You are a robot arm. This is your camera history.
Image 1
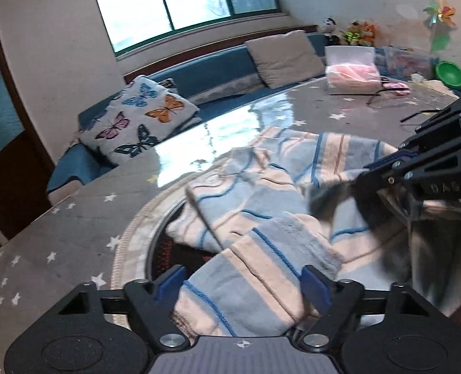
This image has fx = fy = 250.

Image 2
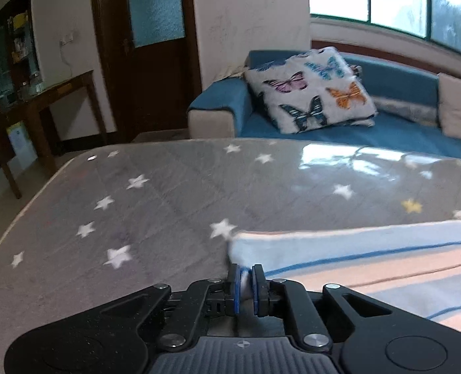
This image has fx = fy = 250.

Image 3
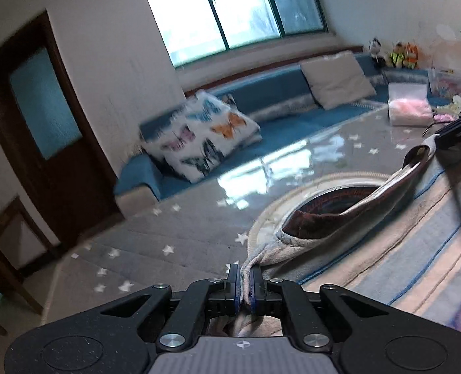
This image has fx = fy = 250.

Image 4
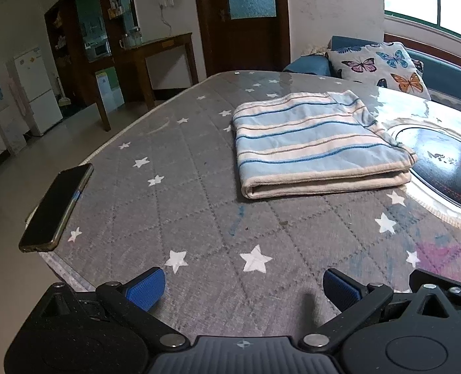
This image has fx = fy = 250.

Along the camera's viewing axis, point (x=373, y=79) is 1223 millimetres out.
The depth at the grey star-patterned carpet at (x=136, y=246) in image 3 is 451 millimetres.
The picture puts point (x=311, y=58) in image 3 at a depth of 2241 millimetres.
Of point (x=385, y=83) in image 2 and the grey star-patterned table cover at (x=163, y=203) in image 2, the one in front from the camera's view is the grey star-patterned table cover at (x=163, y=203) in image 2.
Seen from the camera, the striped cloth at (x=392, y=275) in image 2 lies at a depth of 150 millimetres.
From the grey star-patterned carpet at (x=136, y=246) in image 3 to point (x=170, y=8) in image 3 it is 2612 millimetres.
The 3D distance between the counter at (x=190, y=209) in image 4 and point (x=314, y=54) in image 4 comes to 1677 millimetres.
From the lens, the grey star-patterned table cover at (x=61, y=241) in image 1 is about 313 millimetres away.
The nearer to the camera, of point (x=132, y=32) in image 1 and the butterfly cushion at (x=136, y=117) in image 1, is the butterfly cushion at (x=136, y=117) in image 1.
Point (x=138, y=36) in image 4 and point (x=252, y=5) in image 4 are 1170 millimetres apart.
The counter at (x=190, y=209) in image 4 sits 247 millimetres from the camera.
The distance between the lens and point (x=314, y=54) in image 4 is 1479 millimetres.
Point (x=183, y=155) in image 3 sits 1438 millimetres from the camera.
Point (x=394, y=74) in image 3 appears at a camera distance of 1756 millimetres.
